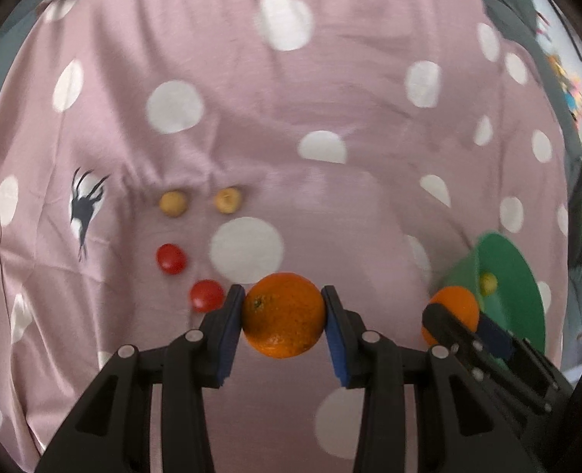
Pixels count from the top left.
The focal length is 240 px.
Of the two, the point at (83, 229) and the pink dotted cloth at (323, 97), which is closest to the camera? the point at (83, 229)
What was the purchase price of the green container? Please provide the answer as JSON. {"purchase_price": null, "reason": "The price cannot be determined from the photo."}
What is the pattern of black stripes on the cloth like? The cloth has white dots, not black stripes.
Please determine whether the dusty pink cloth at (285, 109) is closer to the camera than the point at (229, 268). no
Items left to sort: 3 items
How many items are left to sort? 3 items
In this picture, how far from the camera is the point at (229, 106)? 249 mm
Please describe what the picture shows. A black robotic gripper is positioned at an orange ball above a pinkish cloth with white dots, with small red and yellowish-brown round objects nearby and a green container at the right holding similar items.
